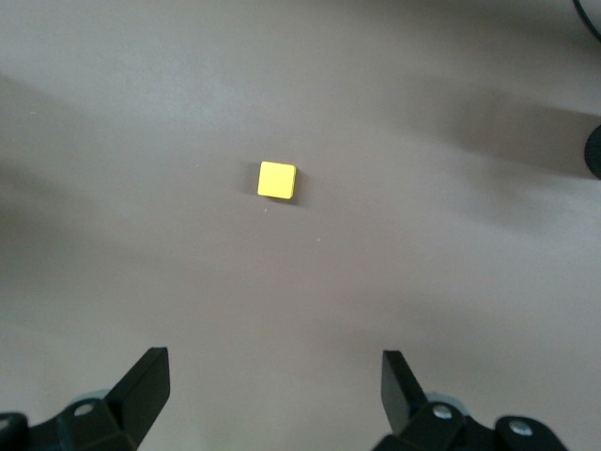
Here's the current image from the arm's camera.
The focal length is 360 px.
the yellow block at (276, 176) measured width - 2.0 in
